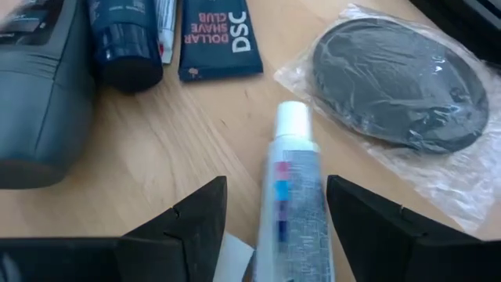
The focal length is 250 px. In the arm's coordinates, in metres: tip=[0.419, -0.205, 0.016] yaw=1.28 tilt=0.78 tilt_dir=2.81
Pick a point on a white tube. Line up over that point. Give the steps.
White tube: pixel (296, 199)
Spot straight below the gripper: (275, 185)
Error right in the picture ≈ 0.005 m
Error up in the picture ≈ -0.008 m
Picture right, in the arm's axes = (cos(yaw), sin(yaw)) = (cos(1.28), sin(1.28)) = (0.287, 0.958)
Picture up, in the arm's axes = (-sin(yaw), cos(yaw)) = (-0.958, 0.287)
Move = error right × picture right + error up × picture up = 0.005 × (0.287, 0.958) + (-0.008) × (-0.958, 0.287) = (0.009, 0.002) m
Goal = tip + move = (0.419, -0.205) + (0.009, 0.002) = (0.428, -0.203) m
Distance to move = √(0.009² + 0.002²) = 0.009 m
Lined up before moving (within 0.02 m)? 0.009 < 0.02, so yes
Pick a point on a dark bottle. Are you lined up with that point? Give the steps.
Dark bottle: pixel (124, 35)
Spot straight below the gripper: (275, 185)
Error right in the picture ≈ -0.069 m
Error up in the picture ≈ 0.063 m
Picture right, in the arm's axes = (cos(yaw), sin(yaw)) = (cos(1.28), sin(1.28)) = (0.287, 0.958)
Picture up, in the arm's axes = (-sin(yaw), cos(yaw)) = (-0.958, 0.287)
Move = error right × picture right + error up × picture up = -0.069 × (0.287, 0.958) + 0.063 × (-0.958, 0.287) = (-0.080, -0.048) m
Goal = tip + move = (0.419, -0.205) + (-0.080, -0.048) = (0.339, -0.253) m
Distance to move = √((-0.080)² + (-0.048)²) = 0.093 m
Lined up (within 0.02 m)? 0.093 ≥ 0.02, so no
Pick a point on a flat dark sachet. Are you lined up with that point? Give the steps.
Flat dark sachet: pixel (215, 35)
Spot straight below the gripper: (275, 185)
Error right in the picture ≈ -0.030 m
Error up in the picture ≈ 0.084 m
Picture right, in the arm's axes = (cos(yaw), sin(yaw)) = (cos(1.28), sin(1.28)) = (0.287, 0.958)
Picture up, in the arm's axes = (-sin(yaw), cos(yaw)) = (-0.958, 0.287)
Move = error right × picture right + error up × picture up = -0.030 × (0.287, 0.958) + 0.084 × (-0.958, 0.287) = (-0.089, -0.005) m
Goal = tip + move = (0.419, -0.205) + (-0.089, -0.005) = (0.330, -0.210) m
Distance to move = √((-0.089)² + (-0.005)²) = 0.089 m
Lined up (within 0.02 m)? 0.089 ≥ 0.02, so no
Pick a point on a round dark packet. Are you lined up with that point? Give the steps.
Round dark packet: pixel (398, 89)
Spot straight below the gripper: (275, 185)
Error right in the picture ≈ 0.067 m
Error up in the picture ≈ 0.052 m
Picture right, in the arm's axes = (cos(yaw), sin(yaw)) = (cos(1.28), sin(1.28)) = (0.287, 0.958)
Picture up, in the arm's axes = (-sin(yaw), cos(yaw)) = (-0.958, 0.287)
Move = error right × picture right + error up × picture up = 0.067 × (0.287, 0.958) + 0.052 × (-0.958, 0.287) = (-0.031, 0.079) m
Goal = tip + move = (0.419, -0.205) + (-0.031, 0.079) = (0.388, -0.126) m
Distance to move = √((-0.031)² + 0.079²) = 0.085 m
Lined up (within 0.02 m)? 0.085 ≥ 0.02, so no
